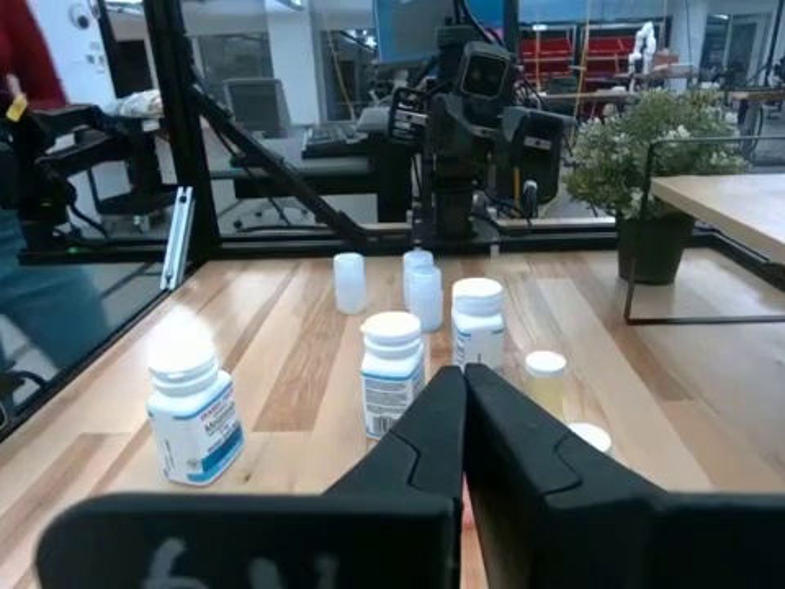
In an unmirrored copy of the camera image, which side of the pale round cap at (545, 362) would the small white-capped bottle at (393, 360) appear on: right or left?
Left
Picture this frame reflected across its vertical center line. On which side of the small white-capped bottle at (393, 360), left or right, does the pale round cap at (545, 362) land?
Left
